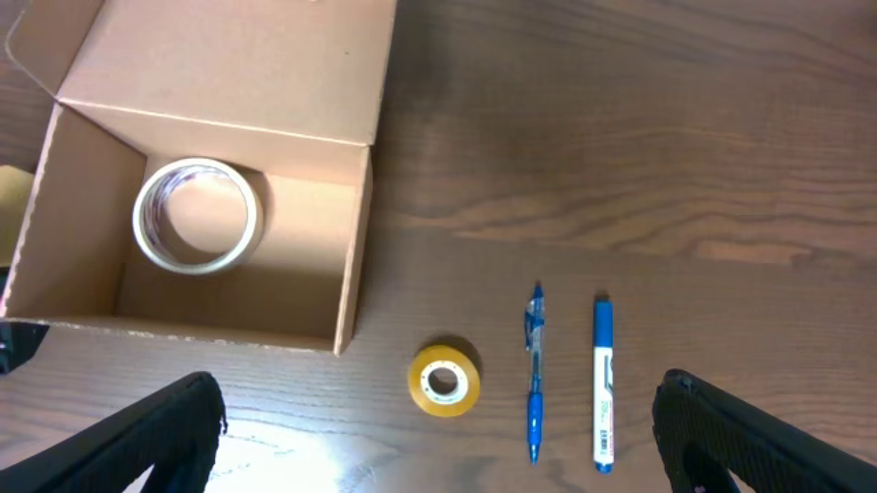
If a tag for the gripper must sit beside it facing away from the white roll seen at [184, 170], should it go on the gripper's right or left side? right
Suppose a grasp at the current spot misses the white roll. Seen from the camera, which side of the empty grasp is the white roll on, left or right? left
